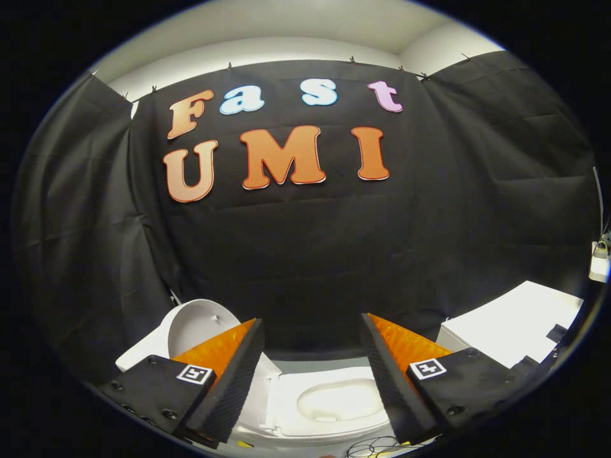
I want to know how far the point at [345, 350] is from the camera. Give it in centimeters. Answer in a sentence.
The camera is separated from the point at [345, 350] by 105.9 cm.

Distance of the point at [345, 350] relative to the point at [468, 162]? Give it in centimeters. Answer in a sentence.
The point at [468, 162] and the point at [345, 350] sit about 155.9 cm from each other.

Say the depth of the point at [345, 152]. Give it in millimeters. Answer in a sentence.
Along the camera's viewing axis, the point at [345, 152] is 978 mm out.

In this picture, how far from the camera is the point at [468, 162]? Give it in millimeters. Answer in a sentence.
From where the picture was taken, the point at [468, 162] is about 943 mm away.

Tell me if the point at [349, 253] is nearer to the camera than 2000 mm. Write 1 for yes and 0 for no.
1

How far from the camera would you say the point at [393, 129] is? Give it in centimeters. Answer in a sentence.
The point at [393, 129] lies at roughly 100.1 cm from the camera.

